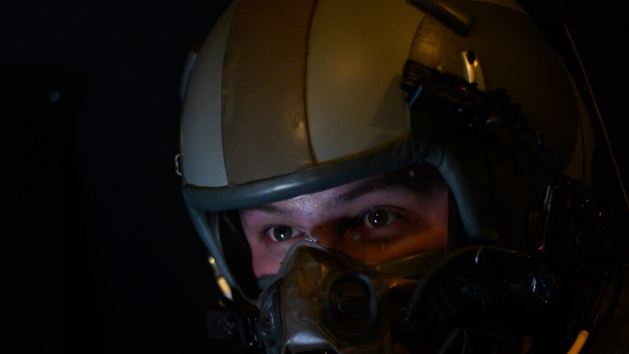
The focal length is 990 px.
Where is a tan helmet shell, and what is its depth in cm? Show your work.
Location: (348, 79)
Edge pixels: (182, 112), (550, 50)
Span in the image = √((550 - 182)² + (112 - 50)²) = 373 px
Real span ≈ 26.0 cm
Depth = focal length × real span / span in the image = 990 × 26.0 / 373 = 69.0 cm
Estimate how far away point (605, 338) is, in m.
0.673
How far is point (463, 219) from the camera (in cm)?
68.0
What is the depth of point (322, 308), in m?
0.660
